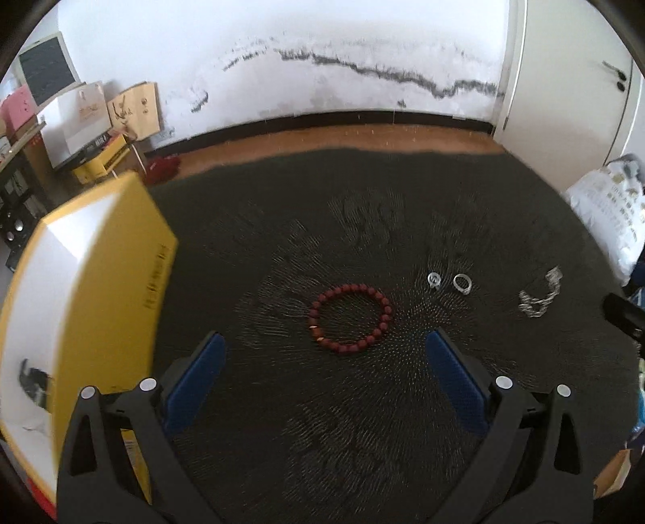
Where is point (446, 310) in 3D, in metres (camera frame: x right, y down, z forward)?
(0.110, 0.044, 0.200)

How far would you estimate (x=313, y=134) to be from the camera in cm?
132.4

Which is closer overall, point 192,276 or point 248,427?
point 248,427

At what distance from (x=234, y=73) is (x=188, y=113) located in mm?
376

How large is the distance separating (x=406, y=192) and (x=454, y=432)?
0.886ft

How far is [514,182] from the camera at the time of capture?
315 mm

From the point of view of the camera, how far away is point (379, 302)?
20.8 cm

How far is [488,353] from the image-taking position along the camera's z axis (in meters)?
0.171

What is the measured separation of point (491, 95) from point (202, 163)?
198.4cm

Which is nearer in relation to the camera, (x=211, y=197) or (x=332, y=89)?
(x=211, y=197)

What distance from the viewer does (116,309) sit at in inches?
5.66

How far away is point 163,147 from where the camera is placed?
127.2 centimetres

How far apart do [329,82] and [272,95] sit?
33.6cm

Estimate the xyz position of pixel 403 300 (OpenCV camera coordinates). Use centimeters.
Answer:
(7.1, 3.5, 20.9)

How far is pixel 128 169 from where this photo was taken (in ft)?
3.210

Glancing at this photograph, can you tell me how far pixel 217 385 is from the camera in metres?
0.171

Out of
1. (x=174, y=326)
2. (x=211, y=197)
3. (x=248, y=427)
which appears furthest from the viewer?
(x=211, y=197)

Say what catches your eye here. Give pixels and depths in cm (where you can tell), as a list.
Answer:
- dark carpet [363, 423]: 15.1 cm
- red bead bracelet [350, 319]
- yellow box [85, 306]
- silver chain [544, 301]
